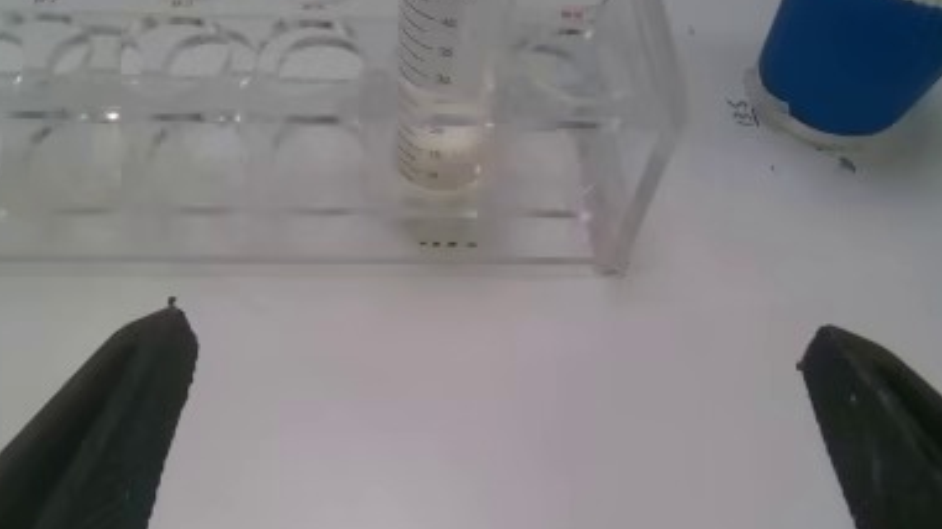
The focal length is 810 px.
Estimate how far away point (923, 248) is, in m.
0.285
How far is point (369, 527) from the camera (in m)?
0.224
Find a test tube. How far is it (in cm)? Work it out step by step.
Pixel: (451, 95)
Edges: (400, 56), (499, 60)
Apparent size = sqrt((499 - 400)^2 + (60 - 56)^2) = 99 px
Actual size: about 2.7 cm
Distance from the camera = focal length * actual size / apparent size = 810 * 2.7 / 99 = 22.1 cm
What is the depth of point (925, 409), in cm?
10.1
